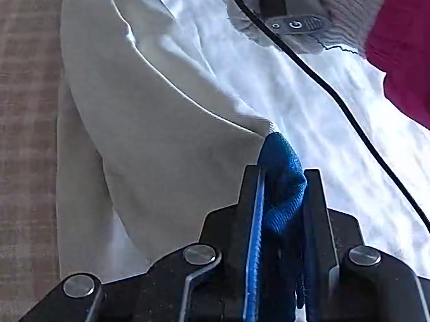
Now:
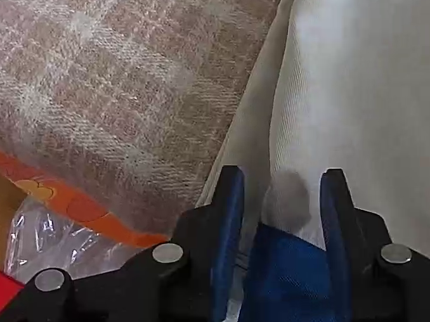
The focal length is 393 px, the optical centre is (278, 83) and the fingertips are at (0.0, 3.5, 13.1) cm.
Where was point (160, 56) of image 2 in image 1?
[8, 245]
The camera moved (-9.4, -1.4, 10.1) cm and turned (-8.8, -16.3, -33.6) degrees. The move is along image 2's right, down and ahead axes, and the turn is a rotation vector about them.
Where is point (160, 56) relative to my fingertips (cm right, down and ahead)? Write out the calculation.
Match in image 1: (8, 245)
Lens distortion: too large to triangulate
Depth ≈ 16.3 cm
Right of the camera = (x - centre x) * depth / focal length = (160 - 278) * 16.3 / 393 = -4.9 cm
Down from the camera = (y - centre y) * depth / focal length = (56 - 83) * 16.3 / 393 = -1.1 cm
Offset = (right, down, depth) - fingertips = (-4.9, -1.1, 16.3) - (0.0, 3.5, 13.1) = (-4.9, -4.6, 3.2) cm
Between the fingers? no
